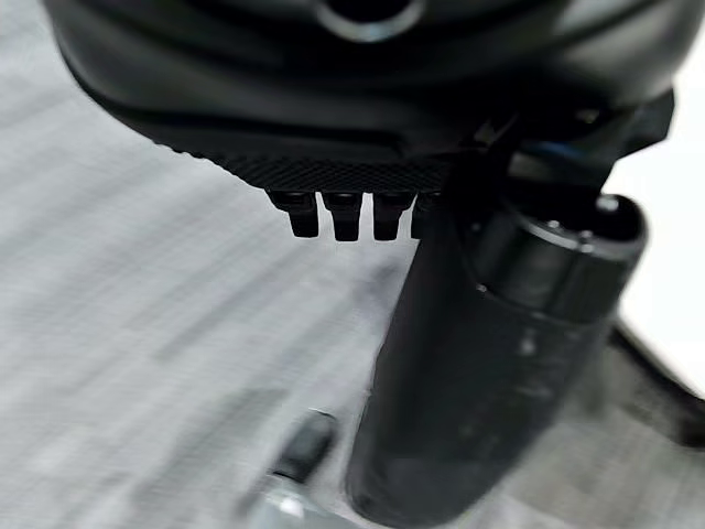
What is the depth value of pixel (586, 348)?
Roughly 5.0 cm
how about pixel (236, 278), is it farther than 32 cm from the camera
Yes
How far does the camera sit from pixel (196, 331)?
Roughly 55.6 cm
how far away is pixel (191, 358) from the camera in this shot
Roughly 54.0 cm
Give me the depth of pixel (585, 276).
Roughly 4.4 cm
